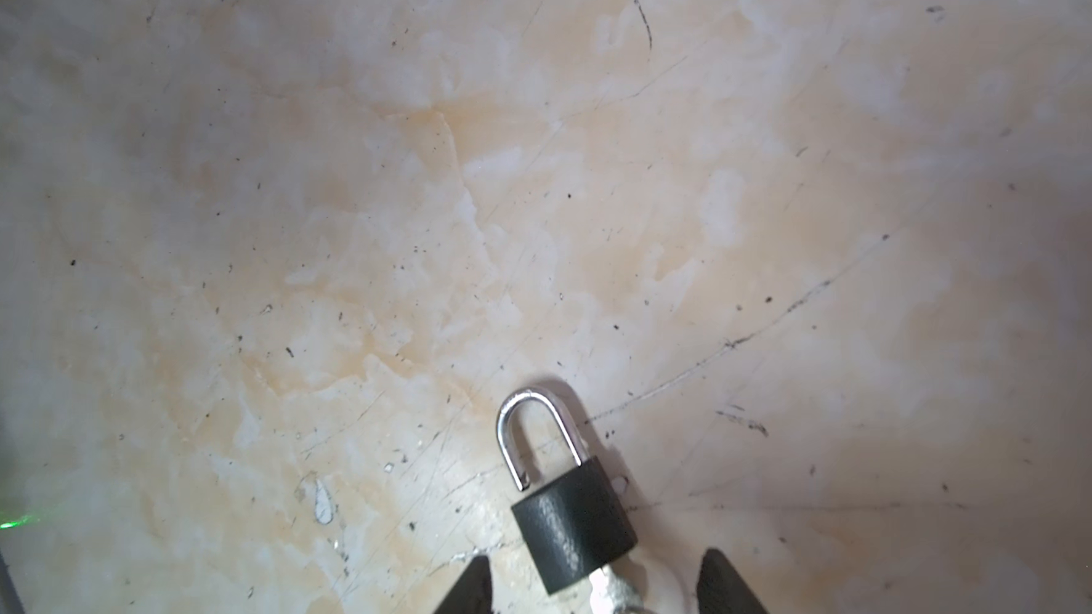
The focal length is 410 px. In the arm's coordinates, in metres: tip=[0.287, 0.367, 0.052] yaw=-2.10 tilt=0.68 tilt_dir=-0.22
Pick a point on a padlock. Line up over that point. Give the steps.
Padlock: pixel (573, 535)
Going straight down, the gripper lands at: (611, 547)
Error right in the image: about -0.012 m
Error up in the image: about 0.002 m
Image right, in the arm's axes = (cos(yaw), sin(yaw)) = (cos(-2.10), sin(-2.10)) = (-0.505, -0.863)
Image up, in the arm's axes = (-sin(yaw), cos(yaw)) = (0.863, -0.505)
Move = error right * image right + error up * image up = -0.012 * (-0.505, -0.863) + 0.002 * (0.863, -0.505) = (0.008, 0.009) m
Target = tip + move = (0.287, 0.367) + (0.008, 0.009) = (0.295, 0.376) m
Distance to move = sqrt(0.008^2 + 0.009^2) = 0.012 m
Lined up before moving (within 0.02 m)? 0.012 < 0.02, so yes
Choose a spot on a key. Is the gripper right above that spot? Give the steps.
Key: pixel (611, 600)
Going straight down, the gripper lands at: (611, 547)
Error right in the image: about -0.003 m
Error up in the image: about -0.018 m
Image right, in the arm's axes = (cos(yaw), sin(yaw)) = (cos(-2.10), sin(-2.10)) = (-0.505, -0.863)
Image up, in the arm's axes = (-sin(yaw), cos(yaw)) = (0.863, -0.505)
Move = error right * image right + error up * image up = -0.003 * (-0.505, -0.863) + (-0.018) * (0.863, -0.505) = (-0.014, 0.012) m
Target = tip + move = (0.287, 0.367) + (-0.014, 0.012) = (0.273, 0.379) m
Distance to move = sqrt((-0.014)^2 + 0.012^2) = 0.018 m
Lined up (within 0.02 m)? 0.018 < 0.02, so yes
